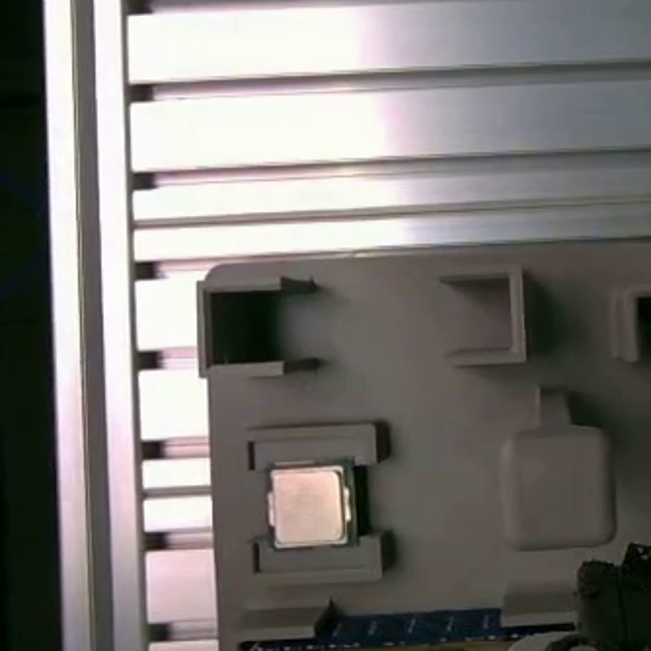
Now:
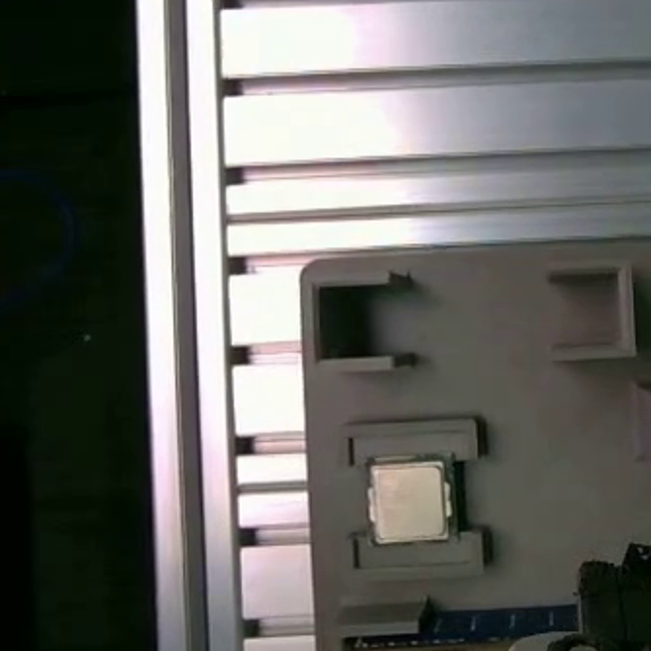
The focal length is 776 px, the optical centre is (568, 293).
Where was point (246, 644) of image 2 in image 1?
[151, 648]
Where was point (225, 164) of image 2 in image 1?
[132, 169]
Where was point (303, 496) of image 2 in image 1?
[207, 500]
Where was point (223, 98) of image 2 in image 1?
[130, 103]
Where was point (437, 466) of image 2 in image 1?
[336, 471]
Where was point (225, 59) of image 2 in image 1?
[132, 65]
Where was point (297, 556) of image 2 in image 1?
[202, 561]
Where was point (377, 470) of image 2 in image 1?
[277, 475]
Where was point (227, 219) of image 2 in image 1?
[133, 224]
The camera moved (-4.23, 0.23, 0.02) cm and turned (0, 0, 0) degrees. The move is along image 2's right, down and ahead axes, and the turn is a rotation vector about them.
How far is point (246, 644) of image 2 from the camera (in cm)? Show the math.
Same point in image 1: (151, 648)
Lens distortion: too large to triangulate
Depth by eye ≈ 33.8 cm
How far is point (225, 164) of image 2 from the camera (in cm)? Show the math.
Same point in image 1: (132, 169)
Lens distortion: small
Without the rotation = (132, 169) rotated by (0, 0, 0) degrees = (132, 169)
Shift in x = 132 − 225 = -93 px
Pixels from centre = 132 − 568 = -436 px
Depth = (focal length × move right − pixels from centre × move ahead) ÷ shift = (776 × (-4.23) − (-436) × 0.02) ÷ (-93) = (-3282.48 − (-8.72)) ÷ (-93) = -3273.76 ÷ (-93) = 35.2 cm
